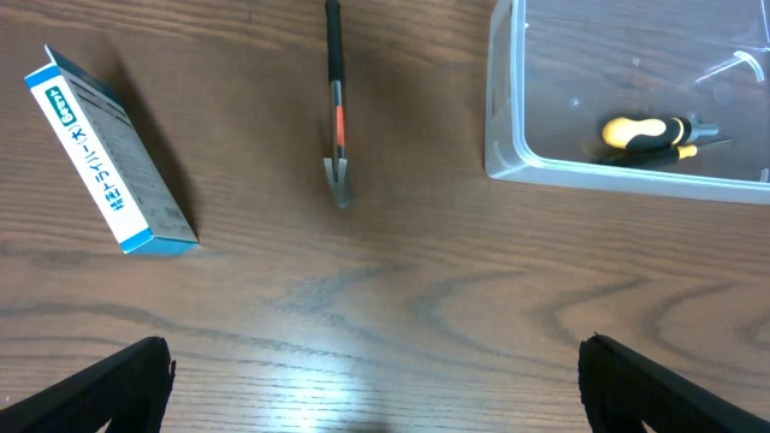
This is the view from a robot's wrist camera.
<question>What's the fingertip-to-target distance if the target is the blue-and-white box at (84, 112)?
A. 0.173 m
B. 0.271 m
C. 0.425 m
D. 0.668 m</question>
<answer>B</answer>
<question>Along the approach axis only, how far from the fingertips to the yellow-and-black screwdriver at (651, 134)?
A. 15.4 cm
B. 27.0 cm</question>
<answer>B</answer>
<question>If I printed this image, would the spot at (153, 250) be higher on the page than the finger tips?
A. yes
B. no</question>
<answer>A</answer>
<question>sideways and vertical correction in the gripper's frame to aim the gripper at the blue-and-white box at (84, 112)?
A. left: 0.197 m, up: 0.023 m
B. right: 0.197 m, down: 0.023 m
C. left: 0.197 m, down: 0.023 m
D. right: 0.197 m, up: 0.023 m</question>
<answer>A</answer>
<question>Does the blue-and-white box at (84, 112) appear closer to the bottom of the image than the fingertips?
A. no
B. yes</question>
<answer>A</answer>
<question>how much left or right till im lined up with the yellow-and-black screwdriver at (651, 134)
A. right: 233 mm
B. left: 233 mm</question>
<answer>A</answer>
